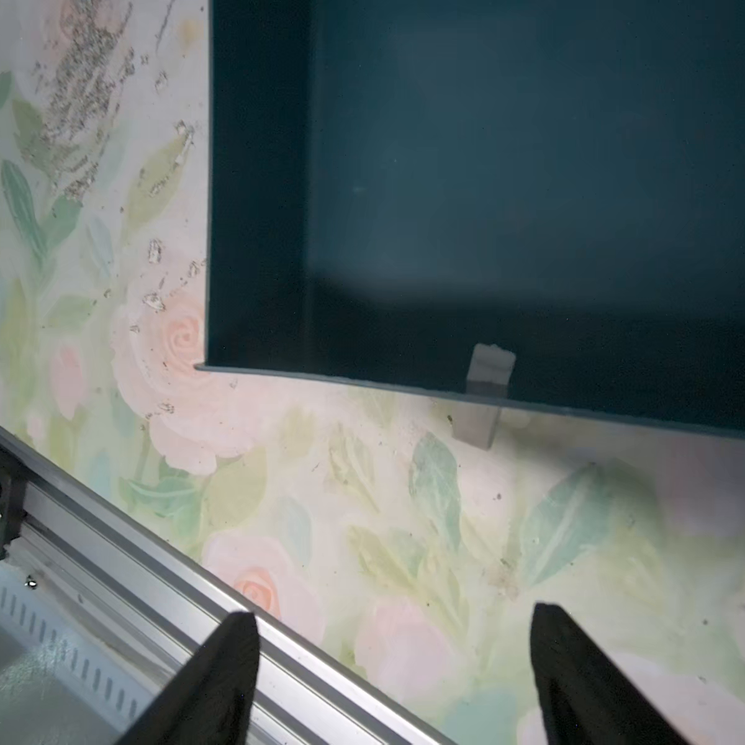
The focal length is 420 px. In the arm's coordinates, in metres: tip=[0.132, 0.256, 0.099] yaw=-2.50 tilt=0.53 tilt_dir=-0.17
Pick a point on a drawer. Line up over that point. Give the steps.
Drawer: pixel (555, 192)
Where the gripper would land: (461, 494)
Gap right in the image ≈ 0.032 m
Gap up in the image ≈ 0.110 m
Image right, in the arm's axes = (cos(yaw), sin(yaw)) = (cos(-2.50), sin(-2.50)) = (-0.801, -0.598)
Image up, in the arm's axes = (-sin(yaw), cos(yaw)) = (0.598, -0.801)
Move = gap right × image right + gap up × image up = 0.032 × (-0.801, -0.598) + 0.110 × (0.598, -0.801) = (0.040, -0.107) m
New position = tip + move = (0.132, 0.256) + (0.040, -0.107) = (0.172, 0.149) m
Length of the move = √(0.040² + (-0.107)²) = 0.114 m
Lined up already (within 0.02 m)? 0.114 ≥ 0.02, so no
